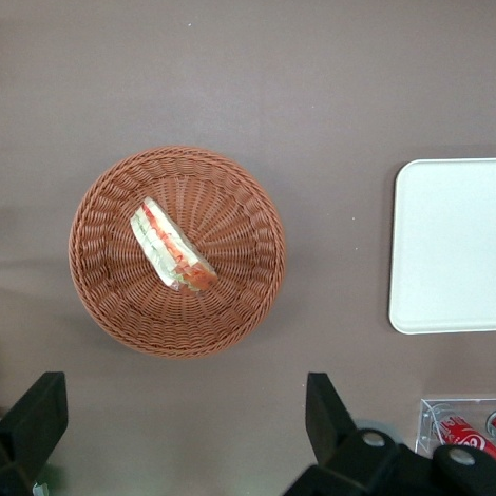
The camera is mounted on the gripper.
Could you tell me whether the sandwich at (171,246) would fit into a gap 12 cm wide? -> Yes
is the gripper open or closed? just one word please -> open
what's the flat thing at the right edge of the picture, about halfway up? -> it's a plain white tray with rounded corners.
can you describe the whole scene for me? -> a wrapped sandwich sits in a round woven basket on a plain grey surface, with a white tray off to the right. in the bottom right corner there's a clear container with red coca-cola style cans or bottles in it. two black gripper fingers come in from the bottom of the view.
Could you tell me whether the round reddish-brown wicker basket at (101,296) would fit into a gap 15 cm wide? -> No
